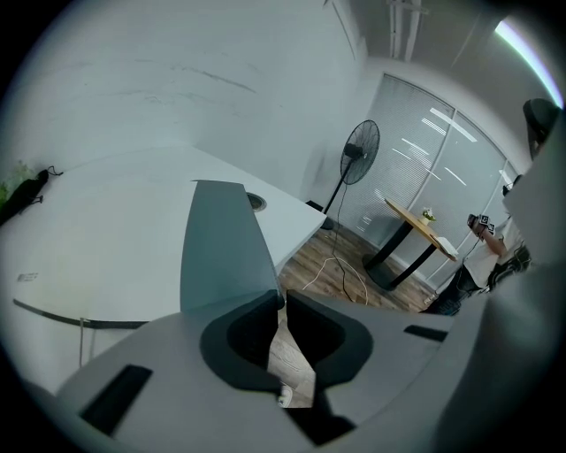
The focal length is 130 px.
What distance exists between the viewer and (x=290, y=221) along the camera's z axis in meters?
0.206

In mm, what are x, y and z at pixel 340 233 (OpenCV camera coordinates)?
(849, 73, 1874)

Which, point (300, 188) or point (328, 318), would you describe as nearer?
point (328, 318)

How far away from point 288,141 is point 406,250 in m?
2.181

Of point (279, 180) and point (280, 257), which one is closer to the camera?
point (280, 257)

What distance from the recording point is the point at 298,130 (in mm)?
936

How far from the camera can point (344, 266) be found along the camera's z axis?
1.319 meters

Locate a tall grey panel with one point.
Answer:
(220, 249)

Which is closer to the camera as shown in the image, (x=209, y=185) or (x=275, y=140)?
(x=209, y=185)

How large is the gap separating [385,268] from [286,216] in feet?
6.280

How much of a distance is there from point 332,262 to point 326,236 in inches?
17.12

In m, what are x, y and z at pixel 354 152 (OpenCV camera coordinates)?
(0.811, -0.865, 1.306)

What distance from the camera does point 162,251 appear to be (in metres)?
0.101

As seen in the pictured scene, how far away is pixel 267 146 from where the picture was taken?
798mm

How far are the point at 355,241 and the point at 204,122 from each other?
2.075 meters

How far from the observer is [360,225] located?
1.920 meters

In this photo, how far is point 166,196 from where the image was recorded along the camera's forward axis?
0.163 m

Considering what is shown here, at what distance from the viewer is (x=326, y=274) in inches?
46.10
